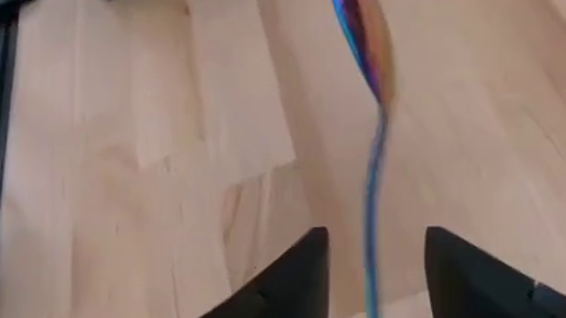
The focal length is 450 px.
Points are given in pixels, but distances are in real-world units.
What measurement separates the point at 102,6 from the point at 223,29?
0.390 feet

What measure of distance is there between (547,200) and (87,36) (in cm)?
31.6

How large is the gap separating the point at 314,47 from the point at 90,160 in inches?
5.96

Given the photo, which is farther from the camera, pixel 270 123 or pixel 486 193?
pixel 270 123

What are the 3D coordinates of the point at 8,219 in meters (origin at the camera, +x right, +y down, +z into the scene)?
(-0.165, 0.037, 0.293)

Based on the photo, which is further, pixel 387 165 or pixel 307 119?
pixel 307 119

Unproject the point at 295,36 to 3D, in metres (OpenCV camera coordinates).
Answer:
(0.008, -0.069, 0.254)

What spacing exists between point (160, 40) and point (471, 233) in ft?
0.75

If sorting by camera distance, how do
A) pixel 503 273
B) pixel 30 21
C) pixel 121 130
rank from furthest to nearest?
pixel 30 21 > pixel 121 130 > pixel 503 273

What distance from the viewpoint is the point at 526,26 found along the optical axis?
0.20 metres

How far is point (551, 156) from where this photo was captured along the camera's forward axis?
6.64 inches

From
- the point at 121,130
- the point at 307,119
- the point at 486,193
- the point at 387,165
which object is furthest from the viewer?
the point at 121,130

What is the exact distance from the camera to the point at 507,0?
0.20m

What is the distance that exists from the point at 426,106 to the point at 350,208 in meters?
0.06

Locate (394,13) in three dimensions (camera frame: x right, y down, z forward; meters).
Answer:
(0.059, -0.077, 0.231)

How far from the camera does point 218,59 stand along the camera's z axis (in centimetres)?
27.2

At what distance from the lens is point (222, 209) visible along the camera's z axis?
0.23 meters

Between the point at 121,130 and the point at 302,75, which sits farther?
the point at 121,130

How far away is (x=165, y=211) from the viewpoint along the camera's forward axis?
9.58 inches

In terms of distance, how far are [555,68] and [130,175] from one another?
22.6cm

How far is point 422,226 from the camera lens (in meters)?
0.18

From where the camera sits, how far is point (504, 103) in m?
0.19

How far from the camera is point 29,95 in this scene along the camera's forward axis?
1.107 ft
